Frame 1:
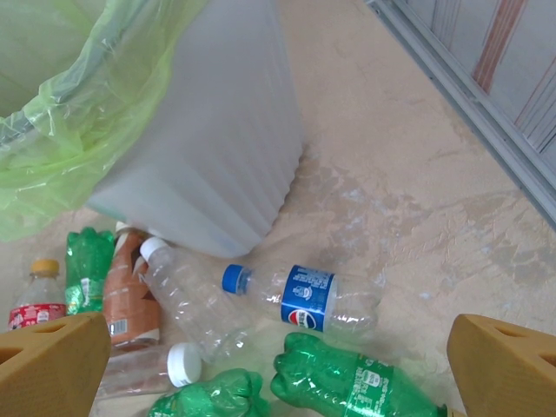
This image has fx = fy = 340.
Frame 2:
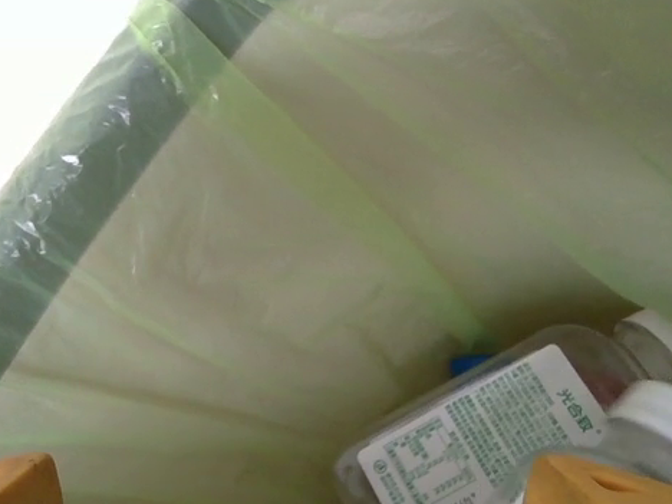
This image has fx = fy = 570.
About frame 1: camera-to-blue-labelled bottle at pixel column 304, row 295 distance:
0.317 m
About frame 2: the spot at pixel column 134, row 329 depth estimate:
0.160 m
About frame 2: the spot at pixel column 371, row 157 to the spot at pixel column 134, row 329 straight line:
0.087 m
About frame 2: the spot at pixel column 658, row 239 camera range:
0.175 m
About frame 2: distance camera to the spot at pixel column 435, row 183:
0.185 m
